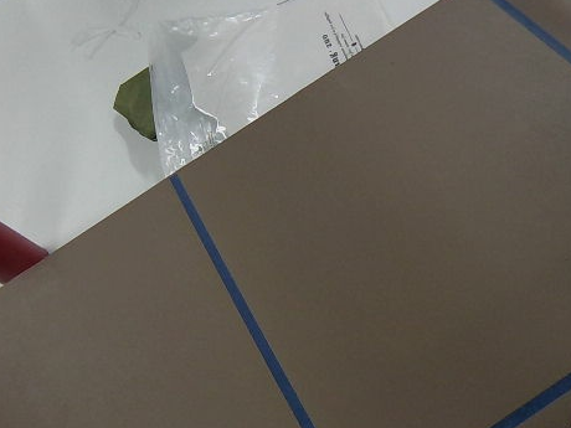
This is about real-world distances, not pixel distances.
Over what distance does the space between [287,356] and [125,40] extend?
65.5 centimetres

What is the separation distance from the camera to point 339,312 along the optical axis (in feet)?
1.673

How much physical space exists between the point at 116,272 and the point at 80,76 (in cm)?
46.4

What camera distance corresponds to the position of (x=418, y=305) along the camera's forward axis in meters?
0.489

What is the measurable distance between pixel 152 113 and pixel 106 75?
18.7cm

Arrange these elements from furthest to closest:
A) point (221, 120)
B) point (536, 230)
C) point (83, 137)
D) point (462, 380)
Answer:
1. point (83, 137)
2. point (221, 120)
3. point (536, 230)
4. point (462, 380)

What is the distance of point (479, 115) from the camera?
560 millimetres

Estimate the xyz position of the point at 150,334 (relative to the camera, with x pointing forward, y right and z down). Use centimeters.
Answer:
(56.0, -12.9, 11.6)

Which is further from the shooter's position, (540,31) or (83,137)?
(83,137)

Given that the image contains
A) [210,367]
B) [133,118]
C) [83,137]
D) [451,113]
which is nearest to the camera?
[210,367]

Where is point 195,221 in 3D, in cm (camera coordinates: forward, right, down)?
(60.7, -9.3, 0.8)

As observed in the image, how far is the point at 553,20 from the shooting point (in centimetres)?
58.6

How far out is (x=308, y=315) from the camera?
0.517 metres

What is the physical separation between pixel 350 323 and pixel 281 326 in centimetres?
6.4

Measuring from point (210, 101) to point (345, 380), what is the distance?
1.454 ft

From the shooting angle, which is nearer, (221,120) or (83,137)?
(221,120)

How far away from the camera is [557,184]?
19.74 inches

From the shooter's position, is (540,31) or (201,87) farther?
(201,87)

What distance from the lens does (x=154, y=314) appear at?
569mm

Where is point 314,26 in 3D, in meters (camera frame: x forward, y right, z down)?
(0.836, 0.042, -0.266)

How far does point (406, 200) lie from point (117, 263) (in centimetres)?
30.5

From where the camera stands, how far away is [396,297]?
0.499 metres

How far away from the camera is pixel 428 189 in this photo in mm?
540
